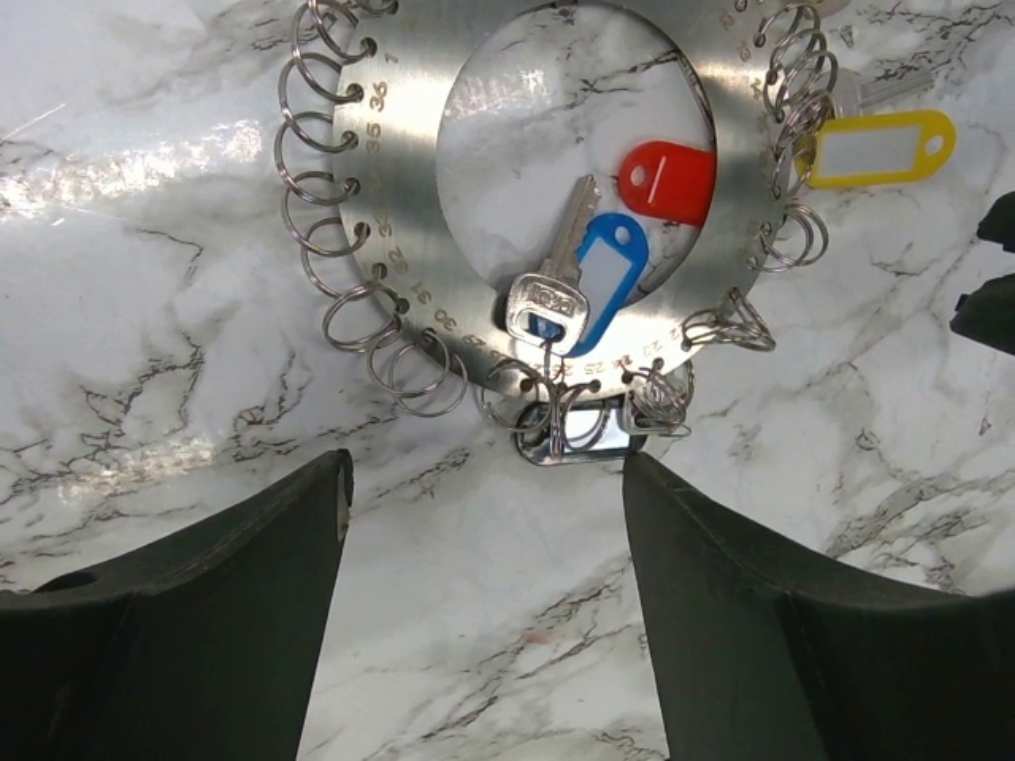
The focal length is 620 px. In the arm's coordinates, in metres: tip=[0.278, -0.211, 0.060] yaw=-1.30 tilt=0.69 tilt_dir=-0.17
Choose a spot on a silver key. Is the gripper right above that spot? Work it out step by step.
Silver key: at (544, 294)
Going straight down, the gripper lands at: (441, 411)
Error right in the image ≈ 0.031 m
Error up in the image ≈ 0.035 m
Image right, in the arm's axes = (cos(yaw), sin(yaw)) = (cos(-1.30), sin(-1.30)) = (0.267, -0.964)
Image up, in the arm's axes = (-sin(yaw), cos(yaw)) = (0.964, 0.267)
Move = error right · image right + error up · image up = 0.031 · (0.267, -0.964) + 0.035 · (0.964, 0.267) = (0.042, -0.021) m
Goal = tip + move = (0.278, -0.211) + (0.042, -0.021) = (0.320, -0.232) m
Length of the move = √(0.042² + (-0.021)²) = 0.047 m
Lined up (within 0.02 m)? 0.047 ≥ 0.02, so no
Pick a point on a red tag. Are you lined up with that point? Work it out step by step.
Red tag: at (668, 178)
Going straight down, the gripper lands at: (441, 411)
Error right in the image ≈ 0.071 m
Error up in the image ≈ 0.069 m
Image right, in the arm's axes = (cos(yaw), sin(yaw)) = (cos(-1.30), sin(-1.30)) = (0.267, -0.964)
Image up, in the arm's axes = (-sin(yaw), cos(yaw)) = (0.964, 0.267)
Move = error right · image right + error up · image up = 0.071 · (0.267, -0.964) + 0.069 · (0.964, 0.267) = (0.085, -0.050) m
Goal = tip + move = (0.278, -0.211) + (0.085, -0.050) = (0.363, -0.261) m
Length of the move = √(0.085² + (-0.050)²) = 0.099 m
Lined up (within 0.02 m)? 0.099 ≥ 0.02, so no
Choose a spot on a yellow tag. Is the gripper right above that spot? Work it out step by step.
Yellow tag: at (882, 149)
Going straight down, the gripper lands at: (441, 411)
Error right in the image ≈ 0.147 m
Error up in the image ≈ 0.080 m
Image right, in the arm's axes = (cos(yaw), sin(yaw)) = (cos(-1.30), sin(-1.30)) = (0.267, -0.964)
Image up, in the arm's axes = (-sin(yaw), cos(yaw)) = (0.964, 0.267)
Move = error right · image right + error up · image up = 0.147 · (0.267, -0.964) + 0.080 · (0.964, 0.267) = (0.116, -0.120) m
Goal = tip + move = (0.278, -0.211) + (0.116, -0.120) = (0.394, -0.331) m
Length of the move = √(0.116² + (-0.120)²) = 0.167 m
Lined up (within 0.02 m)? 0.167 ≥ 0.02, so no
